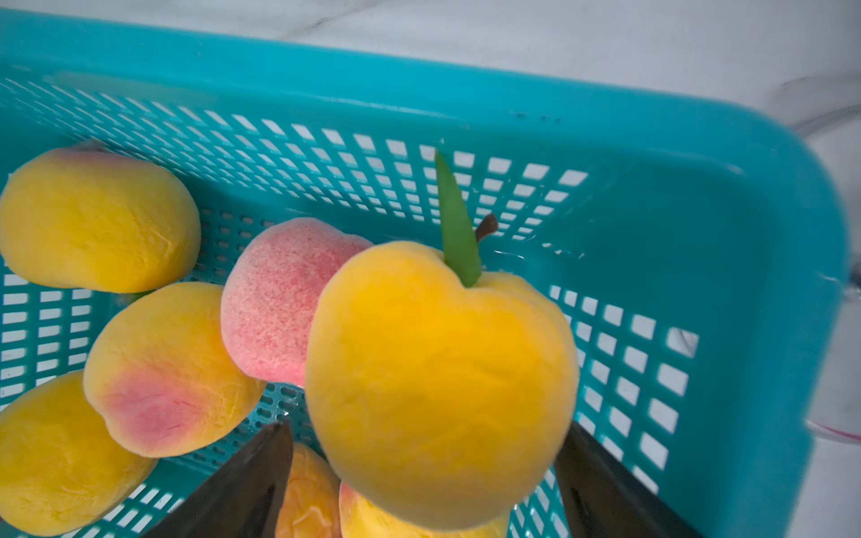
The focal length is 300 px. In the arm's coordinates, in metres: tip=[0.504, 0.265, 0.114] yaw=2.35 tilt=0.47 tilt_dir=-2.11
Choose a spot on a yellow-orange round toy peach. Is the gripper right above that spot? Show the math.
Yellow-orange round toy peach: pixel (438, 382)
Going straight down, the gripper lands at: (421, 441)
Offset right in the picture ≈ 0.007 m
Offset up in the picture ≈ 0.027 m
Picture right, in the arm's axes = (cos(yaw), sin(yaw)) = (cos(2.35), sin(2.35)) = (-0.703, 0.711)
Picture up, in the arm's axes = (-sin(yaw), cos(yaw)) = (-0.711, -0.703)
Move = offset right · picture right + offset up · picture up = 0.007 · (-0.703, 0.711) + 0.027 · (-0.711, -0.703) = (-0.024, -0.014) m
Goal = tip + move = (0.504, 0.265) + (-0.024, -0.014) = (0.480, 0.251) m
Length of the move = √((-0.024)² + (-0.014)²) = 0.028 m
Lined up (within 0.02 m)? 0.028 ≥ 0.02, so no
